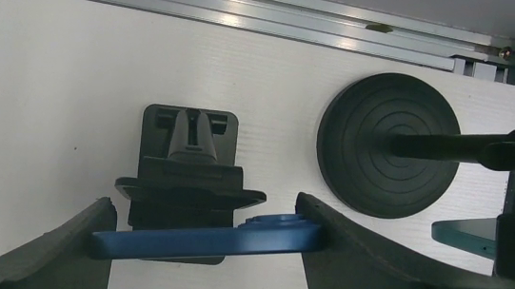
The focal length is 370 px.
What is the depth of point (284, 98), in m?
0.286
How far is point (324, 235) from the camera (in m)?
0.113
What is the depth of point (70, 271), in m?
0.099
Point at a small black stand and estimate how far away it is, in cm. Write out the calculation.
Pixel: (391, 145)
Endpoints: (382, 74), (438, 197)
Apparent size = sqrt((438 - 382)**2 + (197 - 74)**2) = 135 px
Real size ~ 10.5 cm
Distance from the camera = focal length * real size / apparent size = 370 * 10.5 / 135 = 28.8 cm
